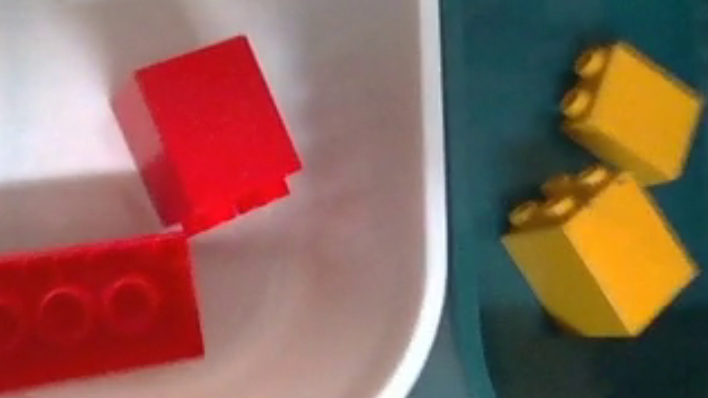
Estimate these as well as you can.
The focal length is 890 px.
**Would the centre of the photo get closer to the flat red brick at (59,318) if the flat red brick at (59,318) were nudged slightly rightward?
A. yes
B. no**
A.

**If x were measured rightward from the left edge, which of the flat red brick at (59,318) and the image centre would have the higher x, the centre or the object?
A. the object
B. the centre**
B.

